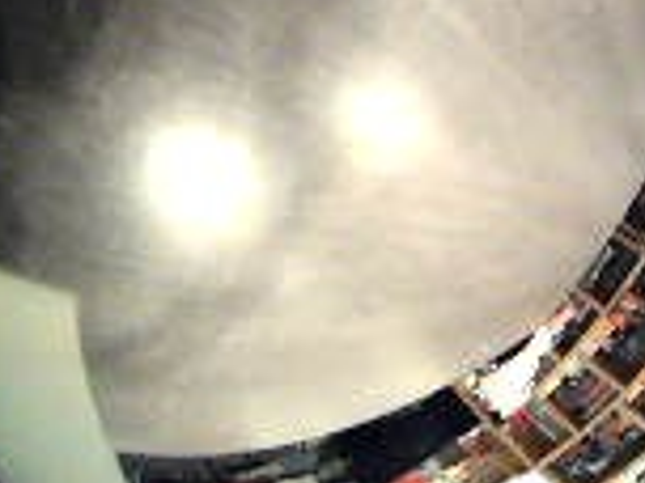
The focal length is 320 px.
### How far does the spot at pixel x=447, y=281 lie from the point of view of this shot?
17 cm

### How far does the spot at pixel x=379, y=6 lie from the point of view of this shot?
6 cm

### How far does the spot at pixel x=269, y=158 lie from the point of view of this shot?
8 cm

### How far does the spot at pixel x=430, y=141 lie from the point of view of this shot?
10 cm

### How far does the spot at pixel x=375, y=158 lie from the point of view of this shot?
10 cm

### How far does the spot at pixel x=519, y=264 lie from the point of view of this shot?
21 cm

